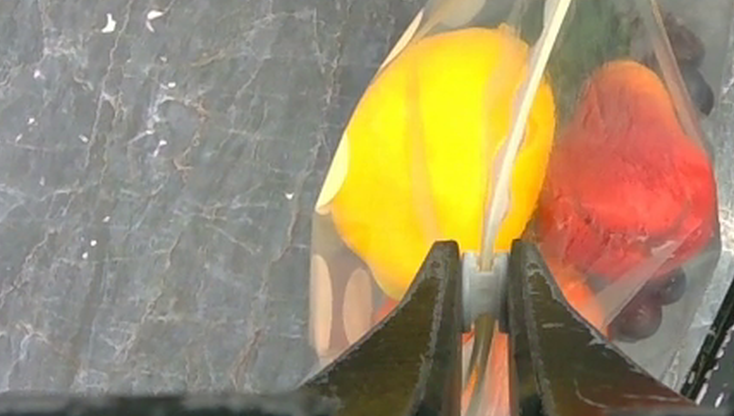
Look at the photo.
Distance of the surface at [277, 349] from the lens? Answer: 375 mm
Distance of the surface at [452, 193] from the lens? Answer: 187 mm
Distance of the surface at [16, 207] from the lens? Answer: 419 mm
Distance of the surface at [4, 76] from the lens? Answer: 434 mm
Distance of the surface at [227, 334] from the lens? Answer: 382 mm
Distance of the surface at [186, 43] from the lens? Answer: 413 mm
